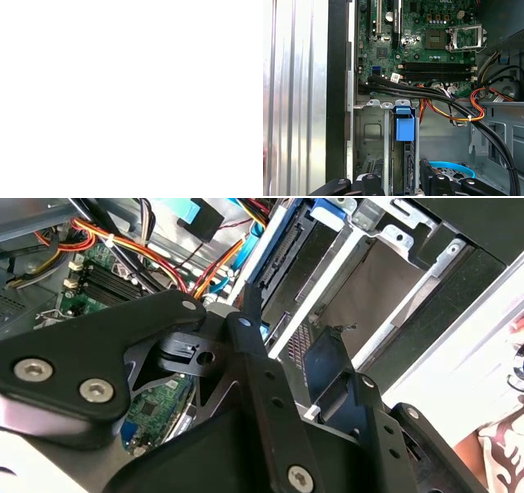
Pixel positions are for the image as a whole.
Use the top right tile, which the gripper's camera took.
**How far away from the viewer does the surface at column 517, row 187 sit?
(A) 20.8 cm (B) 38.4 cm**
A

**If you measured from the camera, would the disk near column 404, row 124 or the cage near column 370, row 130 be closer?
(A) the disk (B) the cage**
A

**So how far away from us is the surface at column 267, row 37 in this picture?
(A) 61.4 cm (B) 33.3 cm**
B

**Depth-wise, the surface at column 417, row 95 or the surface at column 278, row 66: which comes first?
(A) the surface at column 417, row 95 (B) the surface at column 278, row 66**
A

